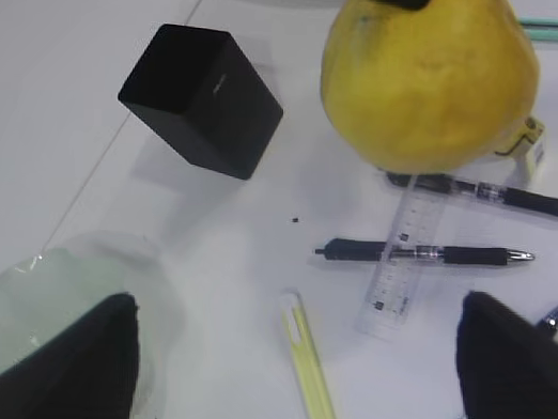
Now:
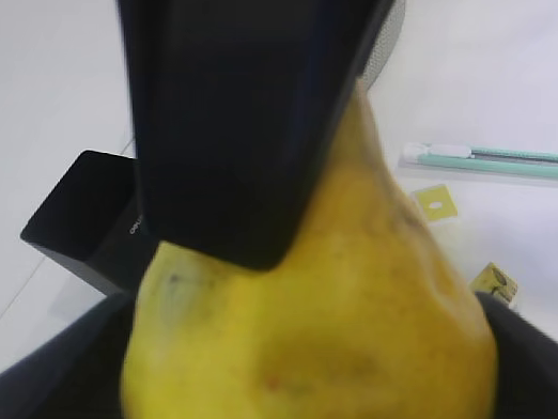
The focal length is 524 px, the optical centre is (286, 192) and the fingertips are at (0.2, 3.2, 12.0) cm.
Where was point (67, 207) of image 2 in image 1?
[157, 72]
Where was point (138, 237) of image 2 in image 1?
[220, 95]
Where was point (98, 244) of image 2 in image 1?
[190, 100]
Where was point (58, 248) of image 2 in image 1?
[154, 105]
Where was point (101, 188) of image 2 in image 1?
[184, 55]
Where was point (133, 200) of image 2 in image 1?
[216, 61]
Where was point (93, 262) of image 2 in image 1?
[187, 115]
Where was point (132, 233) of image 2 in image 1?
[214, 93]
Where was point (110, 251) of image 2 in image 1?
[198, 108]
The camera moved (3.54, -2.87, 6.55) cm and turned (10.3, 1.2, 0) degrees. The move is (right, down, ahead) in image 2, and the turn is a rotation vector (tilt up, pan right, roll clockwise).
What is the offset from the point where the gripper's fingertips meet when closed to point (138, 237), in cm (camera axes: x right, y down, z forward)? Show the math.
Same point in image 1: (220, 95)
Lens distortion: small
Without the rotation = (220, 95) rotated by (-10.3, -1.2, 0) degrees = (210, 190)
Disparity in x = 210 - 138 = 72 px
Pixels from centre = 210 - 286 = -76 px
Depth = (focal length * move right - pixels from centre * move ahead) / disparity = (524 * 3.54 - (-76) * 6.55) / 72 = (1854.96 - (-497.8)) / 72 = 2352.76 / 72 = 32.7 cm
Right of the camera = (x - centre x) * depth / focal length = (138 - 286) * 32.7 / 524 = -9.2 cm
Down from the camera = (y - centre y) * depth / focal length = (237 - 192) * 32.7 / 524 = 2.8 cm
From the fingertips = (right, down, depth) - fingertips = (-9.2, 2.8, 32.7) - (0.2, 3.2, 12.0) = (-9.4, -0.4, 20.7) cm
Would the fingertips close on that exact spot? no
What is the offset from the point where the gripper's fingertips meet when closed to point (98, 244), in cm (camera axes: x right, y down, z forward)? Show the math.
Same point in image 1: (190, 100)
Lens distortion: small
Without the rotation = (190, 100) rotated by (-10.3, -1.2, 0) degrees = (180, 195)
Disparity in x = 180 - 98 = 82 px
Pixels from centre = 180 - 286 = -106 px
Depth = (focal length * move right - pixels from centre * move ahead) / disparity = (524 * 3.54 - (-106) * 6.55) / 82 = (1854.96 - (-694.3)) / 82 = 2549.26 / 82 = 31.1 cm
Right of the camera = (x - centre x) * depth / focal length = (98 - 286) * 31.1 / 524 = -11.2 cm
Down from the camera = (y - centre y) * depth / focal length = (244 - 192) * 31.1 / 524 = 3.1 cm
From the fingertips = (right, down, depth) - fingertips = (-11.2, 3.1, 31.1) - (0.2, 3.2, 12.0) = (-11.4, -0.1, 19.1) cm
Would the fingertips close on that exact spot? no
